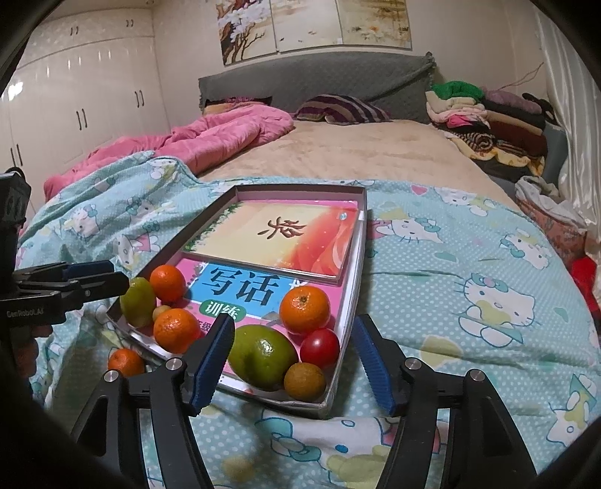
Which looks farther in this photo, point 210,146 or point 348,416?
point 210,146

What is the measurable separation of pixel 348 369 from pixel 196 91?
2858 millimetres

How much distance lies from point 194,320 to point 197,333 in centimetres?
1.1

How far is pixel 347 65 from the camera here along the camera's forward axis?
1.356 metres

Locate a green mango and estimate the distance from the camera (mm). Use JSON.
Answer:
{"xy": [262, 357], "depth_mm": 129}

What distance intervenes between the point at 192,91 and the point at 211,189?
2.458m

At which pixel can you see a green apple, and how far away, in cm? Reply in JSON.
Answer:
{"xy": [137, 302], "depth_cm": 17.7}

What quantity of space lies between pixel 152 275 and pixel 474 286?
32.8 centimetres

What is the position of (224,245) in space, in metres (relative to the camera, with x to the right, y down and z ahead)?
(-0.089, -0.016, 0.278)

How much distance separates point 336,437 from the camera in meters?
0.091

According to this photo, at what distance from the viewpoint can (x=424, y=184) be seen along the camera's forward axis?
1.211 feet

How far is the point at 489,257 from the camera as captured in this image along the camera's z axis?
21.3 centimetres

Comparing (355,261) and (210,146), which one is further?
(210,146)

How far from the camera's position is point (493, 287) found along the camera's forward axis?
175 millimetres

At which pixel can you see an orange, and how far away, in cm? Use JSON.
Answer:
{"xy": [305, 309], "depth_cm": 16.1}

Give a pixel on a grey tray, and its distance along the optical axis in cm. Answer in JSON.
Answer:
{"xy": [353, 278], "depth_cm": 21.0}

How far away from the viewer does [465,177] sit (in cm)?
43.9

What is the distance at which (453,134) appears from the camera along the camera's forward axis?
1.029 m

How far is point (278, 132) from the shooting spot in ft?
3.175

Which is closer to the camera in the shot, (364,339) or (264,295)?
(364,339)

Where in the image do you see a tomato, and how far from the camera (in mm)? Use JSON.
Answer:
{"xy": [320, 348], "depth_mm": 140}

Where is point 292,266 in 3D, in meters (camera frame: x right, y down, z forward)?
(-0.005, 0.009, 0.234)
